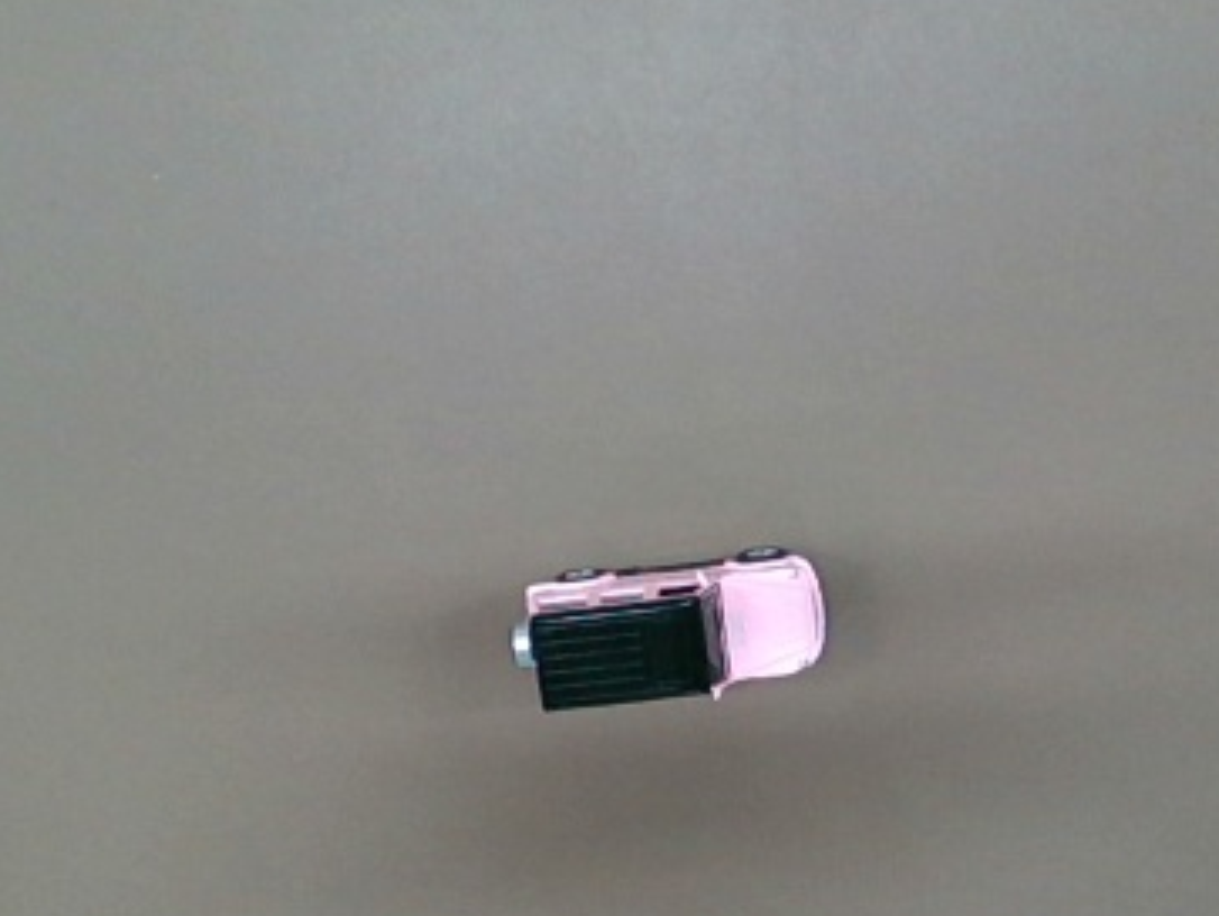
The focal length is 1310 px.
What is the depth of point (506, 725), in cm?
59.1
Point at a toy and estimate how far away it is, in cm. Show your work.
Position in the image: (634, 634)
Opposite edges: (512, 649), (823, 610)
Apparent size = √((823 - 512)² + (649 - 610)²) = 313 px
Real size ≈ 13.1 cm
Depth = focal length · real size / apparent size = 1310 · 13.1 / 313 = 54.8 cm
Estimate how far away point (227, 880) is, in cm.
60.4
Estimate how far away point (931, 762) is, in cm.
59.1
